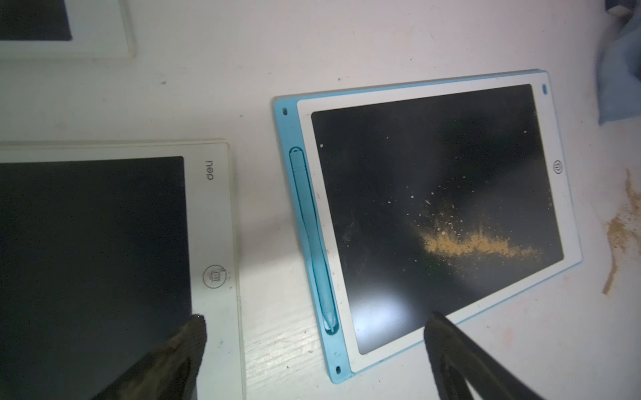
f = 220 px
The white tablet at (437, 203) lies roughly 5.7 inches from the fingertips.
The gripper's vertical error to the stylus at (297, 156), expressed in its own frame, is 1.6 inches up.
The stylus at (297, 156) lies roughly 3.9 inches from the fingertips.
